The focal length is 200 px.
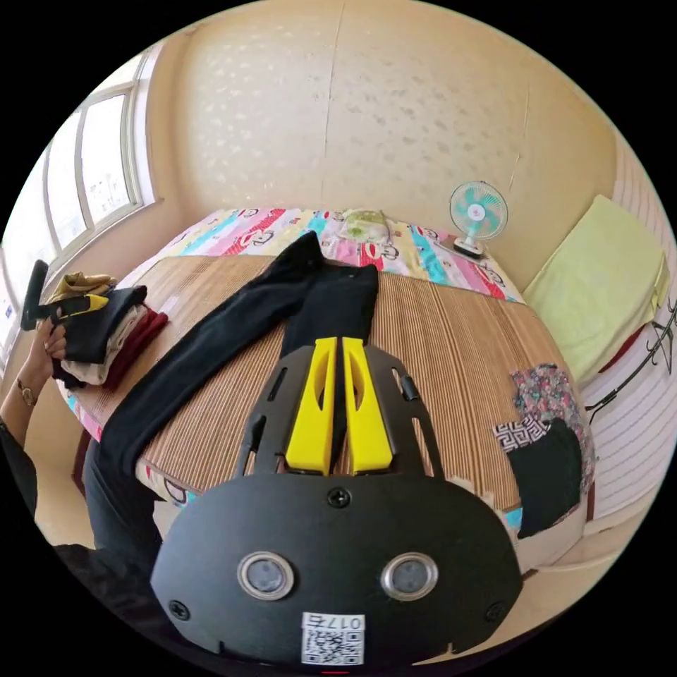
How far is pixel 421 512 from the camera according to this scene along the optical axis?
3.9 centimetres

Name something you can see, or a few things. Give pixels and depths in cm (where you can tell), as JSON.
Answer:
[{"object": "black pants", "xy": [324, 296], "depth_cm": 53.9}, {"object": "small fan", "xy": [479, 212]}, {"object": "green cloth", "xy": [600, 282]}]

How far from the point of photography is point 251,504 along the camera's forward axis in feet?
0.134

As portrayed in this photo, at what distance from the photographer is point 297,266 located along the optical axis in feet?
2.014

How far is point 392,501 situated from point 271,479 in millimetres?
34

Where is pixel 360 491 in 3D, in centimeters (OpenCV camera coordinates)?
(0.6, 4.0, 4.6)

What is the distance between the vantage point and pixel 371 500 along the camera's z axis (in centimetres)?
4.4

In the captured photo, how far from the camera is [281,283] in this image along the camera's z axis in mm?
574

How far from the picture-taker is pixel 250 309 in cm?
48.7

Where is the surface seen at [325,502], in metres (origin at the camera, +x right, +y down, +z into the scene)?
(-0.004, 0.042, 0.043)

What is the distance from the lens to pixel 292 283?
58.0 centimetres

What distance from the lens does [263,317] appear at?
1.548ft
